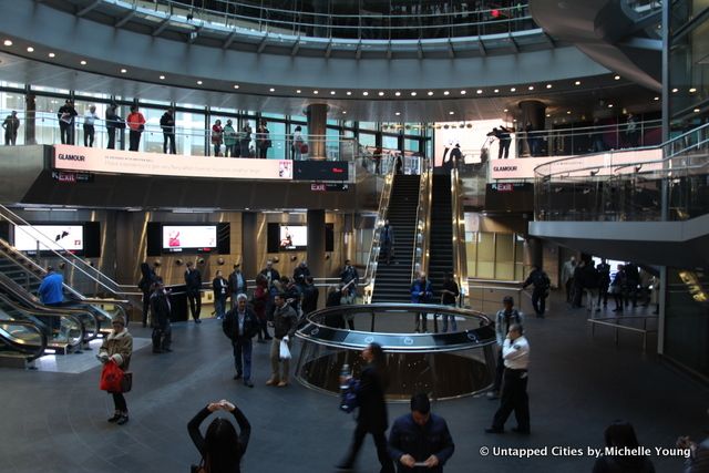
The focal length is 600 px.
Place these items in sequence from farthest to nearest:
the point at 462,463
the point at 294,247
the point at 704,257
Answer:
the point at 294,247
the point at 704,257
the point at 462,463

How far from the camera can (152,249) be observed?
90.9 feet

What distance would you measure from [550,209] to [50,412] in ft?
34.9

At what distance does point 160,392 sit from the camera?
32.0 ft

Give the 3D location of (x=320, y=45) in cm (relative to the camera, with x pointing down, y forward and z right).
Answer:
(-789, 2472, -140)

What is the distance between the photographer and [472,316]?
1181 cm

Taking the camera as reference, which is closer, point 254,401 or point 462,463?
point 462,463

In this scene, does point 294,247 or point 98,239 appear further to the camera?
point 294,247

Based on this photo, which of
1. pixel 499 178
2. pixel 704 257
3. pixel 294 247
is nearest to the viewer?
pixel 704 257

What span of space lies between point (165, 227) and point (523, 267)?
61.2 ft

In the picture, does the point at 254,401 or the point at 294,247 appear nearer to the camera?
the point at 254,401

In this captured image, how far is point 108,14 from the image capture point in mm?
20625

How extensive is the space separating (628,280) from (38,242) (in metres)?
19.7

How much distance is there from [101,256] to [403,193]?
1356cm

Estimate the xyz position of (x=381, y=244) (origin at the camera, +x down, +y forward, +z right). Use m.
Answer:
(0.25, 19.14, 0.87)

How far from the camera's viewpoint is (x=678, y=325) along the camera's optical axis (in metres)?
12.5

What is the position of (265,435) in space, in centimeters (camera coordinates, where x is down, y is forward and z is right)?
(260, 780, -116)

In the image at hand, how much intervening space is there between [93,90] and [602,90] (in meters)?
21.7

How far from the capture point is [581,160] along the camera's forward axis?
12578mm

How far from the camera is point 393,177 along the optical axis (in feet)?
82.7

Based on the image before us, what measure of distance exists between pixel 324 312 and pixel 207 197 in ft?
42.2

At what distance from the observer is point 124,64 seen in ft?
70.8

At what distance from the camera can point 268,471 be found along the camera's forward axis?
6.64 m
